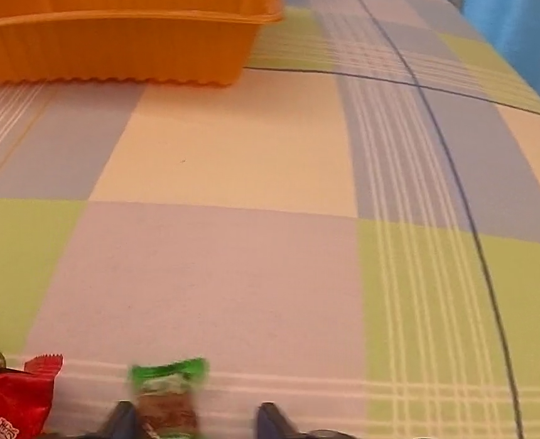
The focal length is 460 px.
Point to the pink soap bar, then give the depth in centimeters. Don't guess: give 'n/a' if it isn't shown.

n/a

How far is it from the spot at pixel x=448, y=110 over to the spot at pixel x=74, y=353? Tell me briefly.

Just about 32.8 centimetres.

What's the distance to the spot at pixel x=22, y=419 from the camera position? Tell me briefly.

It's 12.7 centimetres away.

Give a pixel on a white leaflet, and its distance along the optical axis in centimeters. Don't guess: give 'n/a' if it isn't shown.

n/a

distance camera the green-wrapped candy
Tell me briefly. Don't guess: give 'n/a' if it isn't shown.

I'd estimate 15.1 centimetres.

